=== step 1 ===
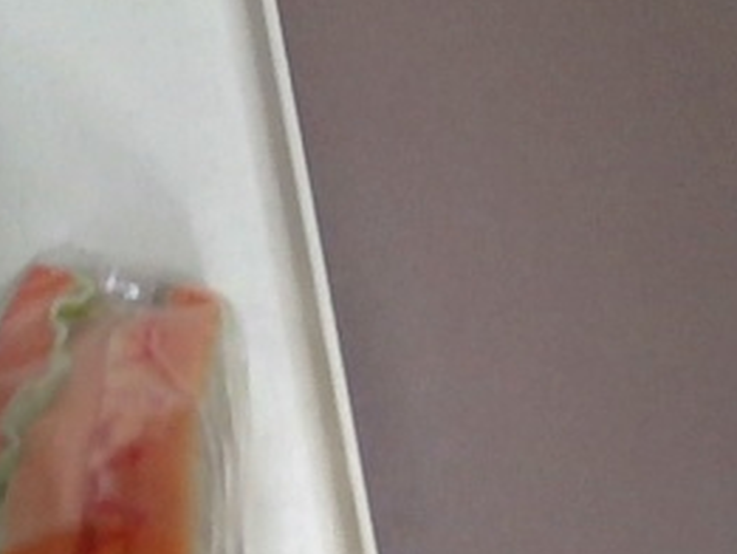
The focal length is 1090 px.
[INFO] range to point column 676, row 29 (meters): 0.298
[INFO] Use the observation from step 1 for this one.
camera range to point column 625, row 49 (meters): 0.294
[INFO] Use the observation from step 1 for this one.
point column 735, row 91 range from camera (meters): 0.304
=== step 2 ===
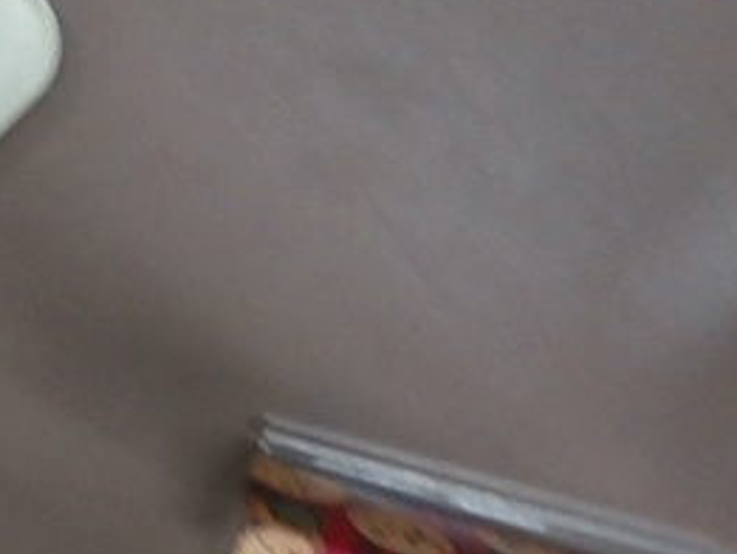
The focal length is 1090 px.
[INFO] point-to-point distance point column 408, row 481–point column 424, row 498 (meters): 0.011
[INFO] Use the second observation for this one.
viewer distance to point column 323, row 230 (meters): 0.515
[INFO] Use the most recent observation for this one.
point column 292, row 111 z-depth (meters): 0.509
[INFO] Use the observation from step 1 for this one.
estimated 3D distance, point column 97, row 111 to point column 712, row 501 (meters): 0.192
